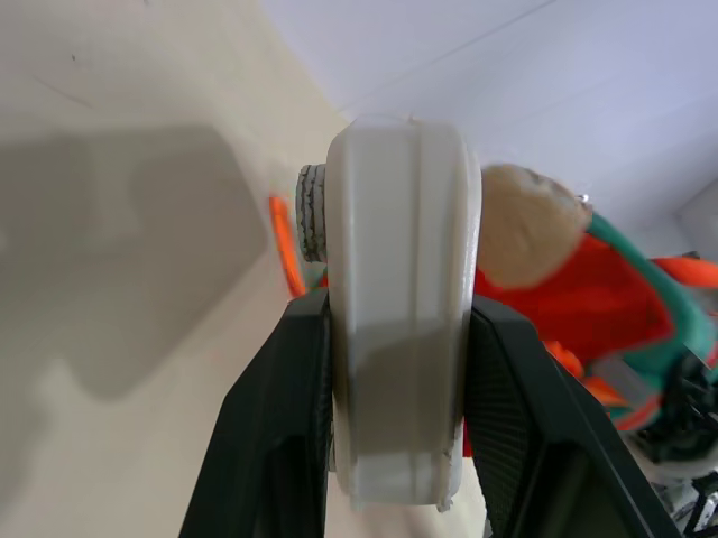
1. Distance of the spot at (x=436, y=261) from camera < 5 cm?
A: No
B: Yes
A
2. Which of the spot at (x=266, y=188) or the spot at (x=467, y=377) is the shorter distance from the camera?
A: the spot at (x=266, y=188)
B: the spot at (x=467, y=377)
B
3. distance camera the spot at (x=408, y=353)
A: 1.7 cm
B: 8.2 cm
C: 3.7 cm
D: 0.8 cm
B
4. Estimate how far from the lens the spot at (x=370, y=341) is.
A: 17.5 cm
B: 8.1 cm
B
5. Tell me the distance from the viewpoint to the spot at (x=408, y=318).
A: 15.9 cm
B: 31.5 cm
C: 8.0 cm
C
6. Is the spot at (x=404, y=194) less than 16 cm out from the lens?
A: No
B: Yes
B
